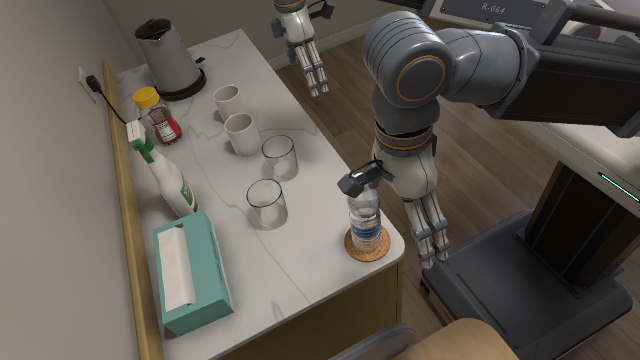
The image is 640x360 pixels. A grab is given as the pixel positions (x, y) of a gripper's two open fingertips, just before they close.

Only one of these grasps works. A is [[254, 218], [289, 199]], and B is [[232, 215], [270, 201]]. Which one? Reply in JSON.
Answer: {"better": "A", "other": "slips"}

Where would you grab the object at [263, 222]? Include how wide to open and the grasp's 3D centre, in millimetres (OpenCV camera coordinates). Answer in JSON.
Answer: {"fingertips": [[251, 217], [289, 203]], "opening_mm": 89, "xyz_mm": [-109, 68, 820]}

